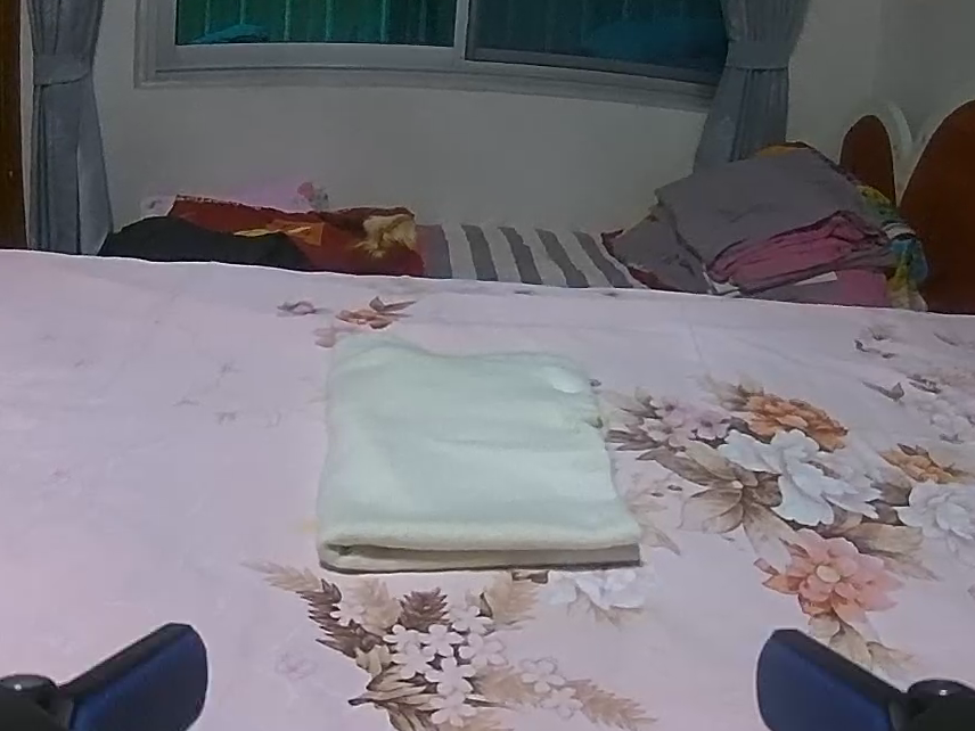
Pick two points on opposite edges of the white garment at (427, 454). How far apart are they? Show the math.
Physical span ≈ 17.6 cm
Edges: (327, 454), (608, 454)
Apparent span = 608 - 327 = 281 px
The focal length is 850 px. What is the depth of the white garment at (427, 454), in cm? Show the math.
Depth = focal length * physical span / apparent span = 850 * 17.6 / 281 = 53.2 cm
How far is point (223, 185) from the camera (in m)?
2.164
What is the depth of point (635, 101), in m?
2.215
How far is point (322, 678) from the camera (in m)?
0.372
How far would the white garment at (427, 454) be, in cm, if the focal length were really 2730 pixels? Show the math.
Depth = focal length * physical span / apparent span = 2730 * 17.6 / 281 = 171.0 cm
